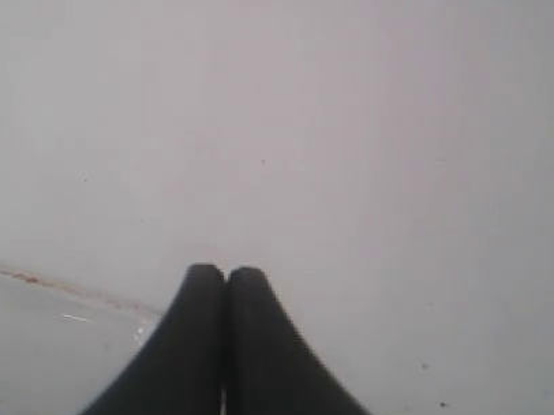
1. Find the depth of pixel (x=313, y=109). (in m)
About 0.426 m
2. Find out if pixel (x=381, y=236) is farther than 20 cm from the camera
Yes
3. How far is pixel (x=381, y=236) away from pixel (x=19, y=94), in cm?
About 23.1 cm
